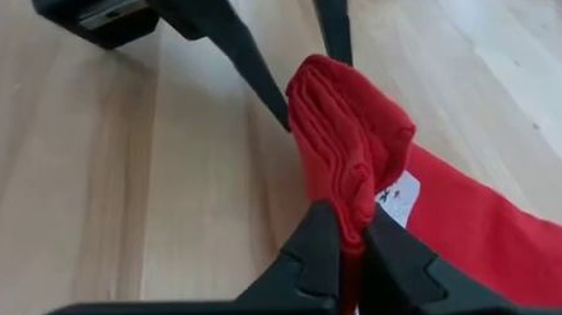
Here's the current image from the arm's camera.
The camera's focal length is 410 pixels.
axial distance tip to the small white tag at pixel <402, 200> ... 66 mm.
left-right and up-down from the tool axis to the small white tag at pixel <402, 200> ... Right: 30 mm, then down: 31 mm.
